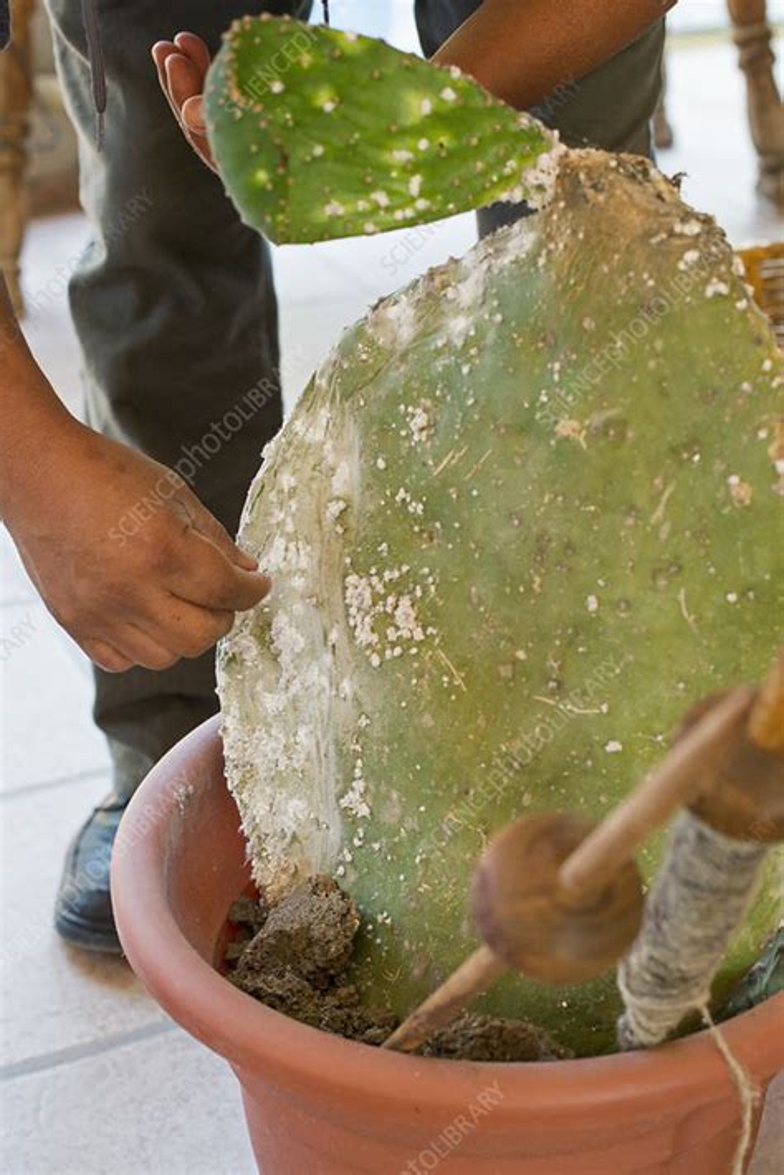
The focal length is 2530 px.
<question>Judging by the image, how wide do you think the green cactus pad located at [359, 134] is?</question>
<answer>About 3.5 inches.</answer>
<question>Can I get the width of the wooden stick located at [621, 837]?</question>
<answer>About 0.7 inches.</answer>
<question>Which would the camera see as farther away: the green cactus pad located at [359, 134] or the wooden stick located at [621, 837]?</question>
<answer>The green cactus pad.</answer>
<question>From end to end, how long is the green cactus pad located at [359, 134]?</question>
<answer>About 6.3 inches.</answer>
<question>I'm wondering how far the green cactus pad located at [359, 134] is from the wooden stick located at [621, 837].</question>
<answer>About 14.8 inches.</answer>
